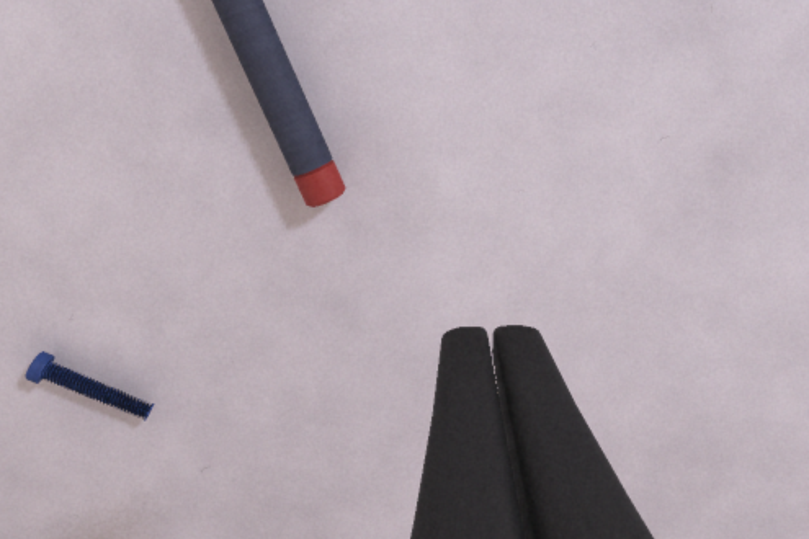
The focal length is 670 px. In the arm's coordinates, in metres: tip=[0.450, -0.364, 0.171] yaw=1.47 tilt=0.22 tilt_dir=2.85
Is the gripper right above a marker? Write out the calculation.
Marker: pixel (254, 36)
Spot straight below the gripper: (432, 167)
Offset right in the picture ≈ -0.049 m
Offset up in the picture ≈ 0.041 m
Picture right, in the arm's axes = (cos(yaw), sin(yaw)) = (cos(1.47), sin(1.47)) = (0.101, 0.995)
Picture up, in the arm's axes = (-sin(yaw), cos(yaw)) = (-0.995, 0.101)
Move = offset right × picture right + offset up × picture up = -0.049 × (0.101, 0.995) + 0.041 × (-0.995, 0.101) = (-0.046, -0.045) m
Target = tip + move = (0.450, -0.364) + (-0.046, -0.045) = (0.404, -0.409) m
Length of the move = √((-0.046)² + (-0.045)²) = 0.064 m
Lined up (within 0.02 m)? 0.064 ≥ 0.02, so no
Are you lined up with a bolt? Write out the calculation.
Bolt: pixel (84, 386)
Spot straight below the gripper: (432, 167)
Offset right in the picture ≈ -0.112 m
Offset up in the picture ≈ -0.066 m
Picture right, in the arm's axes = (cos(yaw), sin(yaw)) = (cos(1.47), sin(1.47)) = (0.101, 0.995)
Picture up, in the arm's axes = (-sin(yaw), cos(yaw)) = (-0.995, 0.101)
Move = offset right × picture right + offset up × picture up = -0.112 × (0.101, 0.995) + (-0.066) × (-0.995, 0.101) = (0.054, -0.118) m
Target = tip + move = (0.450, -0.364) + (0.054, -0.118) = (0.504, -0.482) m
Length of the move = √(0.054² + (-0.118)²) = 0.130 m
Lined up (within 0.02 m)? 0.130 ≥ 0.02, so no
